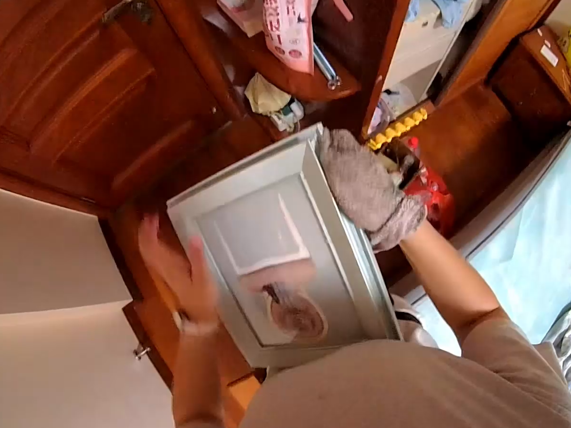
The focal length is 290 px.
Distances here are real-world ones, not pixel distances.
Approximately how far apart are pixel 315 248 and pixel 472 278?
198mm

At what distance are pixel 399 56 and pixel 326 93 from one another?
13.60 inches

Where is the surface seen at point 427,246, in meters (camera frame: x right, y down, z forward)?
(0.149, 0.035, 0.281)

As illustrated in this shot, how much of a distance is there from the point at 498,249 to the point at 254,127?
1.372m

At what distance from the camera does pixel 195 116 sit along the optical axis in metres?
1.315

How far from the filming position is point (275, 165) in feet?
1.125

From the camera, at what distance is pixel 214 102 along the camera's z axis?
128.0 cm

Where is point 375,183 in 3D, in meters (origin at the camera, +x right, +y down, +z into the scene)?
(0.090, -0.030, 0.282)

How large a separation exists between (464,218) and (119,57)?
4.852ft

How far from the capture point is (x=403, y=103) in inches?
52.27

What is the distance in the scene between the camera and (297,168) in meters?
0.330

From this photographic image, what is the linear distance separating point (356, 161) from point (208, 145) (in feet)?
4.802

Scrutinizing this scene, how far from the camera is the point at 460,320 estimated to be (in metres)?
0.295

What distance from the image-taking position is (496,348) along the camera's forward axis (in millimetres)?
215

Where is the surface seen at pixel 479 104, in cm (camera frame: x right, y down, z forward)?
(124.0, -70.6, 148.0)

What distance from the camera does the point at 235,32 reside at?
0.767 metres

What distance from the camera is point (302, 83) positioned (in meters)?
0.713

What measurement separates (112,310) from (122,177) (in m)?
0.697
